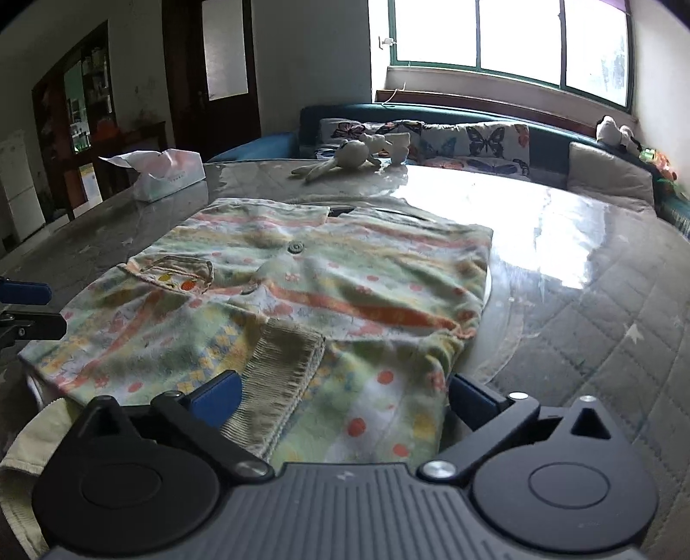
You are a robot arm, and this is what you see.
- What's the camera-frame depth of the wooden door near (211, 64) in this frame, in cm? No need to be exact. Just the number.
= 198
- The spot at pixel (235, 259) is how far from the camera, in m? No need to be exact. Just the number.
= 0.27
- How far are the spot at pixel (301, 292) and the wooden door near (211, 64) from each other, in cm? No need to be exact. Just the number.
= 284
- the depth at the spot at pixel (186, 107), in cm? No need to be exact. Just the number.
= 209
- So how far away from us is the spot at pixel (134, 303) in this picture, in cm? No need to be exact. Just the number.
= 20
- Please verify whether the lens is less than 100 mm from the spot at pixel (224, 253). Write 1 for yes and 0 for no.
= 0
